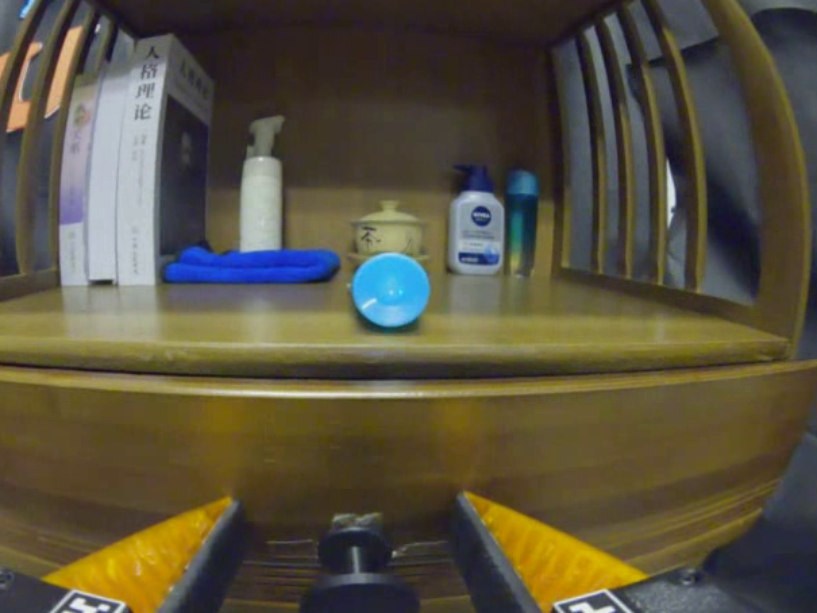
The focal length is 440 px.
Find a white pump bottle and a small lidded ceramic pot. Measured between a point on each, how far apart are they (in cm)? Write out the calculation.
White pump bottle: pixel (261, 189), depth ~ 42.7 cm
Small lidded ceramic pot: pixel (389, 230), depth ~ 41.0 cm
Offset in the image plane ~ 14.4 cm
Depth offset = 42.7 - 41.0 = 1.7 cm
Straight-line distance = sqrt(offset in the image plane**2 + depth offset**2) = sqrt(14.4**2 + 1.7**2) = 14.5 cm
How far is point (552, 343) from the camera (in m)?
0.155
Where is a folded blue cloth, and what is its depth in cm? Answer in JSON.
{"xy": [251, 265], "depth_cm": 35.0}
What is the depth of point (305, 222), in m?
0.481
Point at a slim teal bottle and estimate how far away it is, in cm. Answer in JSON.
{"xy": [521, 219], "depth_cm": 47.1}
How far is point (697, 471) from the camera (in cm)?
14.9
